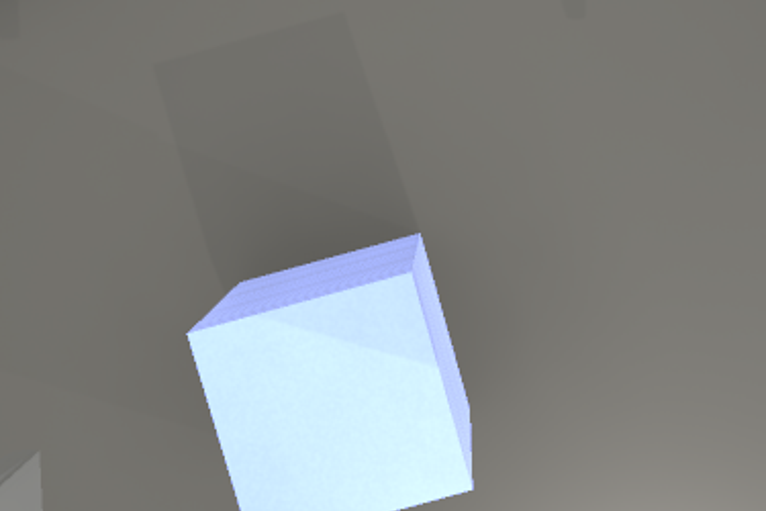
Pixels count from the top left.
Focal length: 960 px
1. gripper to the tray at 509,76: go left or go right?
right
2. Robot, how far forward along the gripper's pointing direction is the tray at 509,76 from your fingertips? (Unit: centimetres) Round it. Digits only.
6
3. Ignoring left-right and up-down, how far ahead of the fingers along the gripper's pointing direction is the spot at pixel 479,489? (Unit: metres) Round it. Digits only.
0.06
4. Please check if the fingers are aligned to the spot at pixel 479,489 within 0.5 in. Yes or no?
No
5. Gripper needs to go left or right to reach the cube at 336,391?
left
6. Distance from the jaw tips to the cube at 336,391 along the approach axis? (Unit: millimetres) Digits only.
24
